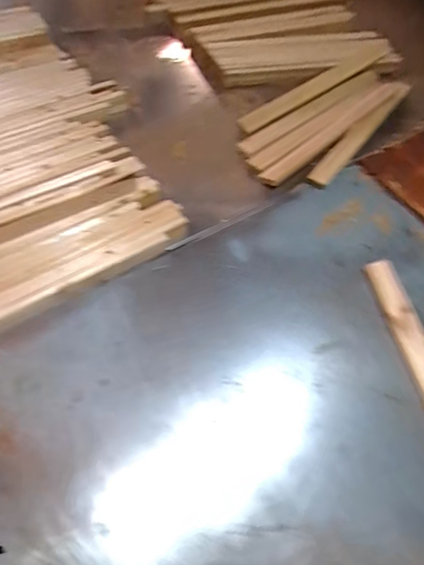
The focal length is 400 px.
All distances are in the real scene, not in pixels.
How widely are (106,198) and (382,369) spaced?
1.697 feet

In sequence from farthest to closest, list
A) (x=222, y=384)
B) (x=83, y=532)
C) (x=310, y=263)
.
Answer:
(x=310, y=263)
(x=222, y=384)
(x=83, y=532)

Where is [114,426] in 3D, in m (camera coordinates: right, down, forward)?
(-0.135, 0.200, 0.555)

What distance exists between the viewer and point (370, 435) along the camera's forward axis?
57.5 centimetres

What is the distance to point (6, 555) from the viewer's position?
464mm

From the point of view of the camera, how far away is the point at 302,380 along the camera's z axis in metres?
0.606

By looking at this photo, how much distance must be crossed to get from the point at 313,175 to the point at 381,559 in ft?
2.052

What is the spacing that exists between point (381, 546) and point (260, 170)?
623mm

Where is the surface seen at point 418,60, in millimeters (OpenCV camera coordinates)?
(487, -524, 942)

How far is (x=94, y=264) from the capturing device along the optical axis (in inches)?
24.09

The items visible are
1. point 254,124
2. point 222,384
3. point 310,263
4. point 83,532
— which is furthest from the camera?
point 254,124

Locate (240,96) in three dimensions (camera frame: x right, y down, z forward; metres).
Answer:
(0.070, -0.452, 0.972)

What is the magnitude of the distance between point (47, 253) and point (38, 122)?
10.74 inches

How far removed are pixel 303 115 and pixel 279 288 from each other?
1.435ft

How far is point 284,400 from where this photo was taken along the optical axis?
59.5cm

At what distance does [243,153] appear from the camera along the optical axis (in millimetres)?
827

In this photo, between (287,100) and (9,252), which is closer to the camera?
(9,252)

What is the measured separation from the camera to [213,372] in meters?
0.604

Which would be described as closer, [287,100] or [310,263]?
[310,263]

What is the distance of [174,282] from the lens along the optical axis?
2.161 feet

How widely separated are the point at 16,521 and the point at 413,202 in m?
0.836

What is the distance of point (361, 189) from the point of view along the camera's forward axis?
2.601 feet

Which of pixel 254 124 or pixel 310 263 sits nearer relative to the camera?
pixel 310 263
